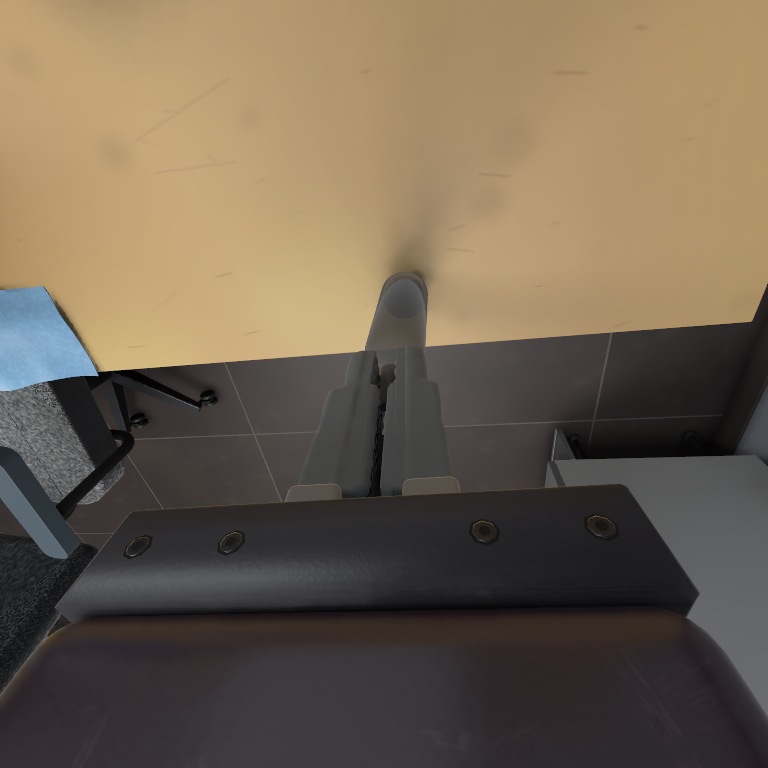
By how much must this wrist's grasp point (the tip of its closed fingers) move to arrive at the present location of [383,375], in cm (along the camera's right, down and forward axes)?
(-0.3, -0.1, -0.4)

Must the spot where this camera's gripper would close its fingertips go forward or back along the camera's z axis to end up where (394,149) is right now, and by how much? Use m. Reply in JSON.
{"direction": "forward", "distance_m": 0.065}

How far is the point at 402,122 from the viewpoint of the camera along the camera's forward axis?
0.692ft

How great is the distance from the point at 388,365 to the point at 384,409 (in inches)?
0.97

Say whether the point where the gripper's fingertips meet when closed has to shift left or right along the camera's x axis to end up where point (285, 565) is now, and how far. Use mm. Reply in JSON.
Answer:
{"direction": "left", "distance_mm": 19}

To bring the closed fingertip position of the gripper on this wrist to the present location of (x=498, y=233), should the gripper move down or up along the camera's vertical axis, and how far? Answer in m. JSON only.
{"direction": "up", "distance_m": 0.096}

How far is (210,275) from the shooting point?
0.273 metres

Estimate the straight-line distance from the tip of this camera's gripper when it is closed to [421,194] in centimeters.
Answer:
14.2

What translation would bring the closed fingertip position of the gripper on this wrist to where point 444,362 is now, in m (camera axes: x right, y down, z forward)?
(0.186, -0.065, 0.976)

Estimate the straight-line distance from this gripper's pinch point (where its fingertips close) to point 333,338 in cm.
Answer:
14.7

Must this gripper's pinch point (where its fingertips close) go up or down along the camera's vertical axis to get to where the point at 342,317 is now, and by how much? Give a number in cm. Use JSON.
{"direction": "up", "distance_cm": 4.9}

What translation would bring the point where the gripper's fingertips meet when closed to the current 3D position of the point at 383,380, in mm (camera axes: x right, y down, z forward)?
(-3, 1, -7)

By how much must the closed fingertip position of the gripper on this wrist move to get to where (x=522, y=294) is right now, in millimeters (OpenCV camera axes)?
(95, -61, 102)

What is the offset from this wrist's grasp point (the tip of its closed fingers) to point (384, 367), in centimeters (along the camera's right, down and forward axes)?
(-0.3, -0.4, 0.0)

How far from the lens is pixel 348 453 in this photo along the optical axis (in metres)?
0.094

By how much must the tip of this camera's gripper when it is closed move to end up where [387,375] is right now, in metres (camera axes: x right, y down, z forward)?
(-0.001, -0.001, -0.006)

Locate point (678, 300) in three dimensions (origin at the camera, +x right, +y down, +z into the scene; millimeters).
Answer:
(201, -57, 247)

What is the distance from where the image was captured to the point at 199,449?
4.754 feet
